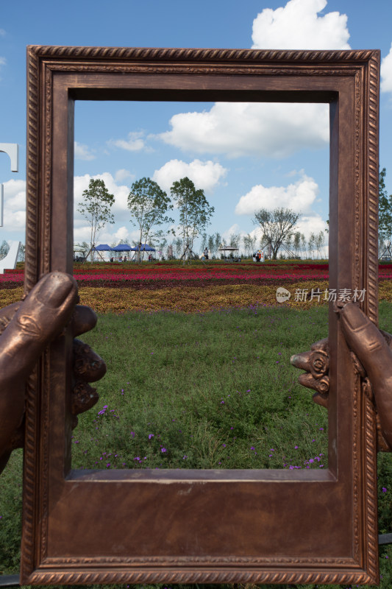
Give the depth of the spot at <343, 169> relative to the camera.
From the lens, the spot at <343, 169> is about 166.0 centimetres away.

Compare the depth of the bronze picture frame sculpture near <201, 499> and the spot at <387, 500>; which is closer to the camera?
Of the bronze picture frame sculpture near <201, 499> and the spot at <387, 500>, nearest the camera position is the bronze picture frame sculpture near <201, 499>.

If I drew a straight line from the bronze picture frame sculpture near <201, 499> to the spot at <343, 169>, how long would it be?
The 3D distance between the bronze picture frame sculpture near <201, 499> and the spot at <343, 169> comes to 122.3 centimetres.

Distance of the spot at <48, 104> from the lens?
The spot at <48, 104> sits 162.6 centimetres from the camera.

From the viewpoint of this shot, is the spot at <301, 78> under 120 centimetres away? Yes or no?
no

